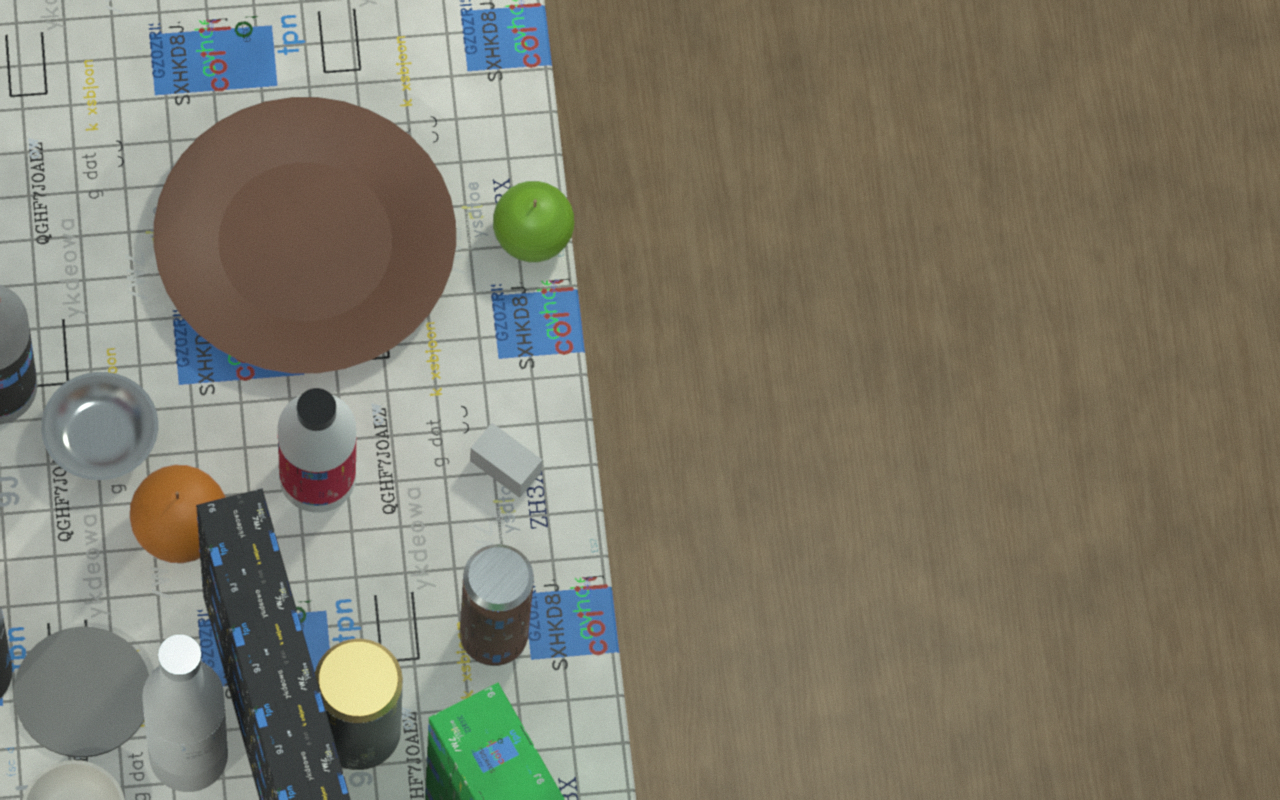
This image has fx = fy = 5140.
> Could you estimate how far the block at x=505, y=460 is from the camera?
13.1 feet
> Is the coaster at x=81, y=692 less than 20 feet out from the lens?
yes
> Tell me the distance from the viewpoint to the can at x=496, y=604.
12.6 feet
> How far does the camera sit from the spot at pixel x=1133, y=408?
16.6 feet
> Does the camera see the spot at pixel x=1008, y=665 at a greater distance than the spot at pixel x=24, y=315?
yes
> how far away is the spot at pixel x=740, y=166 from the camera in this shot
16.9 feet
